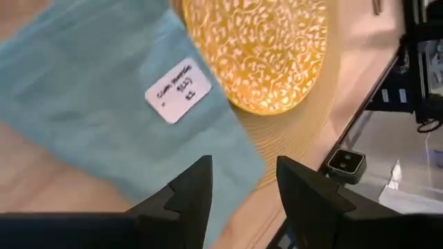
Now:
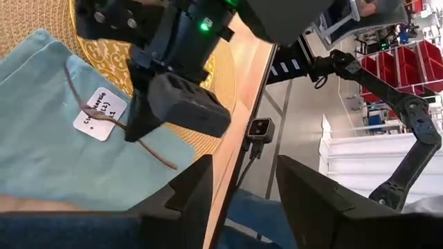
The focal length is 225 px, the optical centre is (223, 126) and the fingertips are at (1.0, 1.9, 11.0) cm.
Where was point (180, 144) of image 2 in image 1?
[249, 149]
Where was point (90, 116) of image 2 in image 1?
[165, 90]
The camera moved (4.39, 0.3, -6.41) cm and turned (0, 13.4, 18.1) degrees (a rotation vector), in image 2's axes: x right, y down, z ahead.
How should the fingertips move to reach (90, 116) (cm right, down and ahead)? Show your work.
Match in image 1: (165, 90)
Lens distortion: small
Without the rotation = (165, 90) rotated by (0, -13.4, -18.1) degrees = (95, 117)
Parallax in x = 95 - 90 = 5 px, too small to triangulate
Estimated depth ≈ 23.8 cm
Right of the camera = (x - centre x) · depth / focal length = (90 - 223) · 23.8 / 225 = -14.1 cm
Down from the camera = (y - centre y) · depth / focal length = (116 - 126) · 23.8 / 225 = -1.1 cm
From the fingertips = (right, down, depth) - fingertips = (-14.1, -1.1, 23.8) - (1.0, 1.9, 11.0) = (-15.1, -3.0, 12.8) cm
If I closed now, would that point be between the fingertips? no
